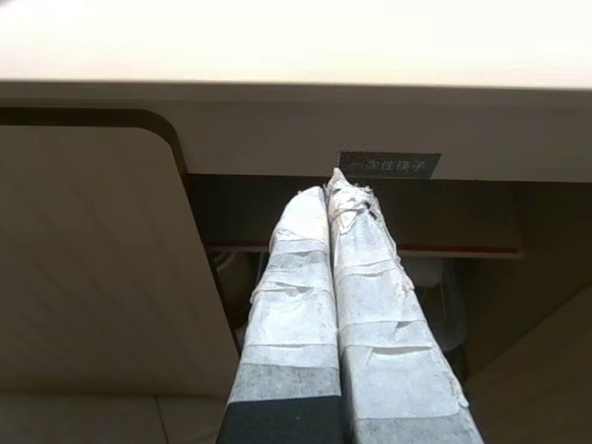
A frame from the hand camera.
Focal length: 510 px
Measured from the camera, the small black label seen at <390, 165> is 0.36 m away.
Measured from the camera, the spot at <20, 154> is 0.33 m away.
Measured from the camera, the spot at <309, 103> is 0.30 m away.
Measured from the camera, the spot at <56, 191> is 0.37 m away.
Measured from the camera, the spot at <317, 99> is 0.28 m away.
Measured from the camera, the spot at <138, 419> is 1.09 m away.
